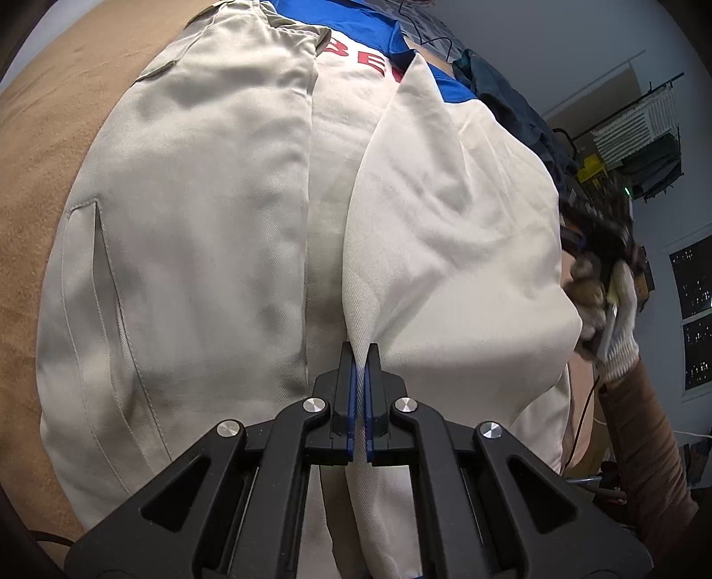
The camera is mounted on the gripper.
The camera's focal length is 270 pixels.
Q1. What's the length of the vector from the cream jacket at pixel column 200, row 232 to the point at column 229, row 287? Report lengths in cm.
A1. 3.3

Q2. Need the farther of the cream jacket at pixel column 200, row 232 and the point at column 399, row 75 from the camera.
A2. point at column 399, row 75

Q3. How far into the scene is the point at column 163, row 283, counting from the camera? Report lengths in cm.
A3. 10.6

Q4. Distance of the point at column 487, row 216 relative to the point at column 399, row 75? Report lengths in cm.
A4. 23.3

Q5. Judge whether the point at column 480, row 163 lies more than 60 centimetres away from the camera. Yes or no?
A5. No

